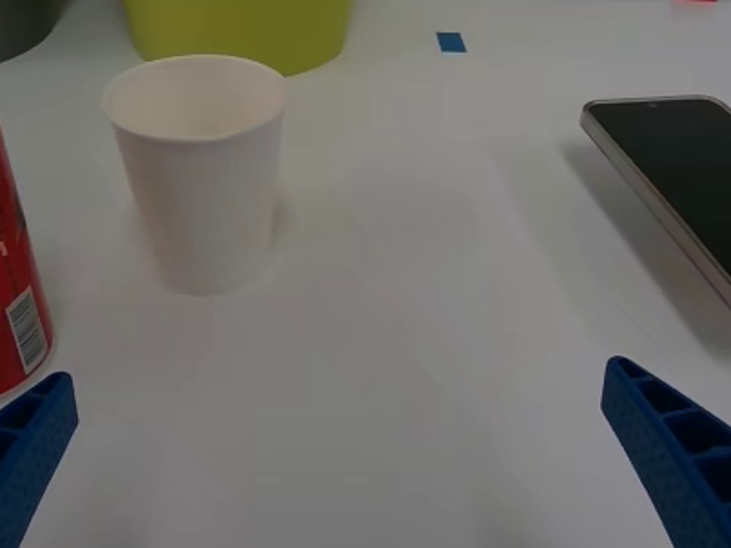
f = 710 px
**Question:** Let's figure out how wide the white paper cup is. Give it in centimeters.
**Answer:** 5.7 centimeters

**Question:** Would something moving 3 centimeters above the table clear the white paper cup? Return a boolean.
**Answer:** False

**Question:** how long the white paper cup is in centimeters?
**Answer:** 9.9 centimeters

